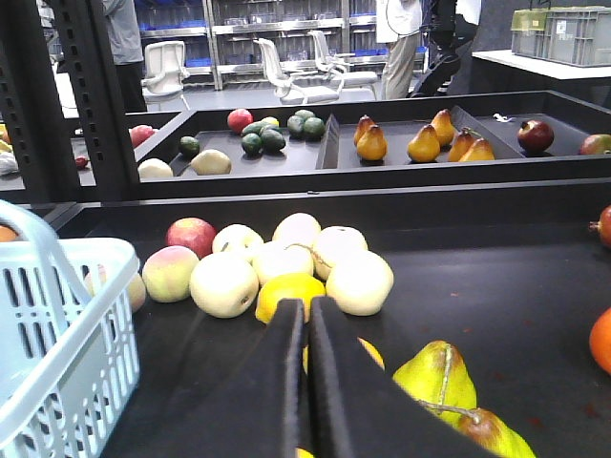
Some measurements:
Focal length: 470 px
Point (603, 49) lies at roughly 1.949 metres from the camera.
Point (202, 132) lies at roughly 1.570 metres from the camera.
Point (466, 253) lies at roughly 0.731 metres from the camera.
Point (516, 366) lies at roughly 0.498 metres from the camera.
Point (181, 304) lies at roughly 0.647 metres from the camera.
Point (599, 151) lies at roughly 0.978 metres from the camera.
